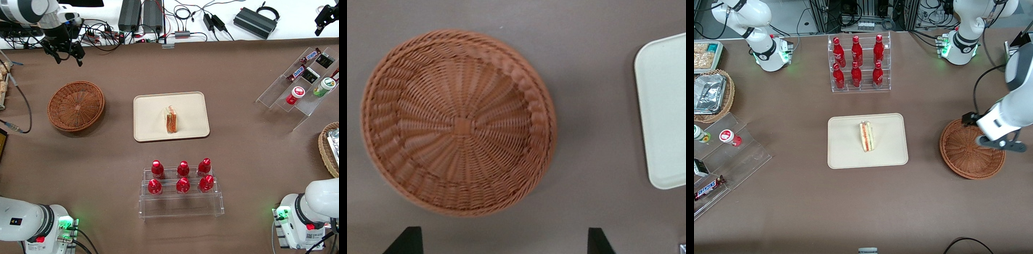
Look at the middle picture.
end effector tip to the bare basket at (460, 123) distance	326 mm
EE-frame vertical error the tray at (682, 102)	up by 67 mm
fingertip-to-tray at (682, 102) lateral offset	right by 274 mm
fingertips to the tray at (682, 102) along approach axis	323 mm
